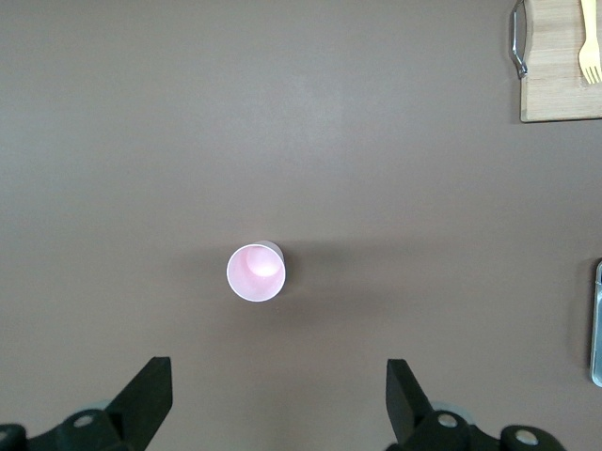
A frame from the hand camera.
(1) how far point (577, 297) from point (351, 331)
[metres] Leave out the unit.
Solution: 0.346
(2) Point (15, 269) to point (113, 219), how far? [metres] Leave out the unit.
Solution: 0.177
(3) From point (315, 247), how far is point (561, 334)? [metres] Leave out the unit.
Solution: 0.403
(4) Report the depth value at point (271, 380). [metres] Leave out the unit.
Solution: 0.577
